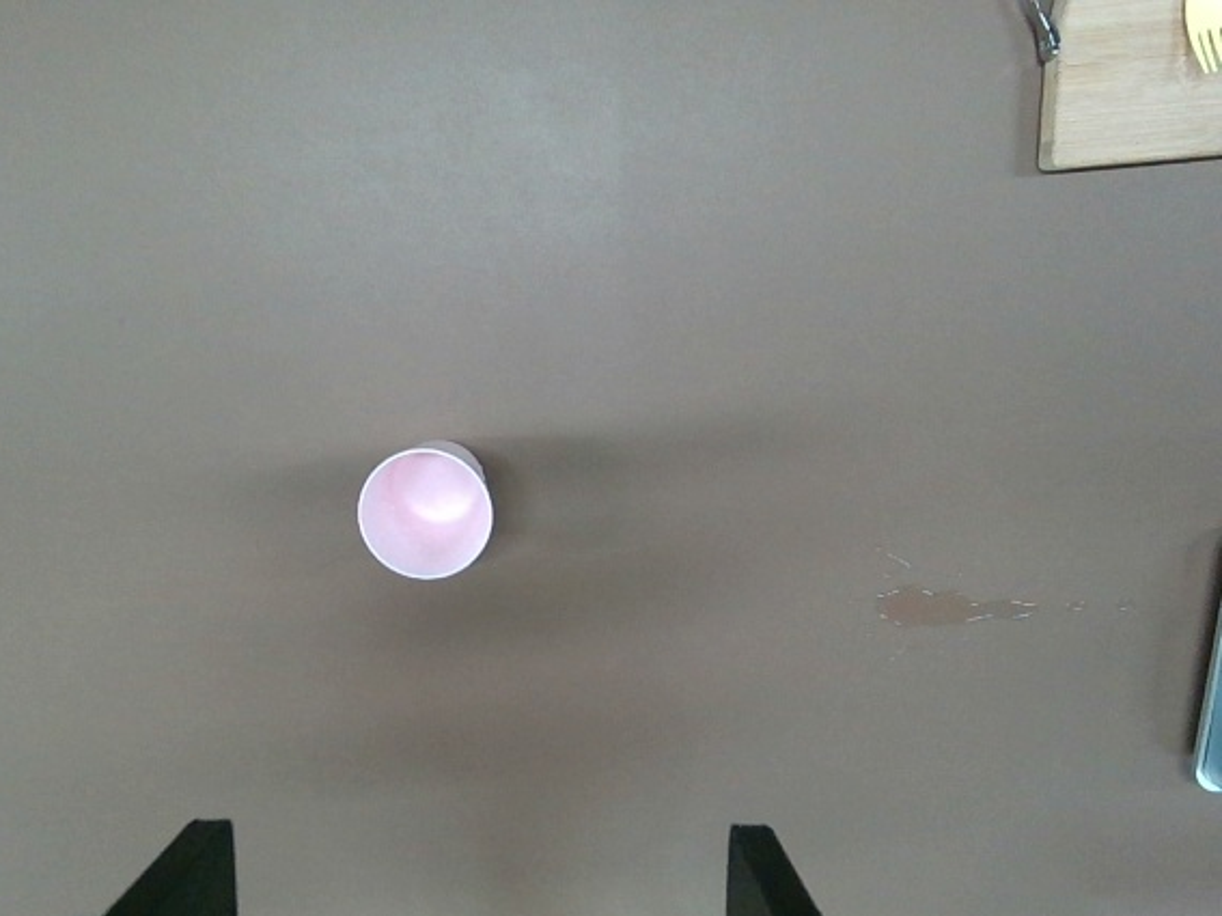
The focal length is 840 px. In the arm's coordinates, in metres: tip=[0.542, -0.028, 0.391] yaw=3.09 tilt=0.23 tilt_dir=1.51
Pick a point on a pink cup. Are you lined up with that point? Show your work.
Pink cup: pixel (425, 507)
Where the gripper would land: (523, 432)
Gap right in the image ~ -0.065 m
Gap up in the image ~ -0.046 m
Image right, in the arm's axes = (cos(yaw), sin(yaw)) = (cos(3.09), sin(3.09)) = (-0.999, 0.052)
Image up, in the arm's axes = (-sin(yaw), cos(yaw)) = (-0.052, -0.999)
Move = gap right * image right + gap up * image up = -0.065 * (-0.999, 0.052) + (-0.046) * (-0.052, -0.999) = (0.067, 0.043) m
New position = tip + move = (0.542, -0.028) + (0.067, 0.043) = (0.609, 0.015) m
Length of the move = sqrt(0.067**2 + 0.043**2) = 0.080 m
Lined up (within 0.02 m)? 0.080 >= 0.02, so no
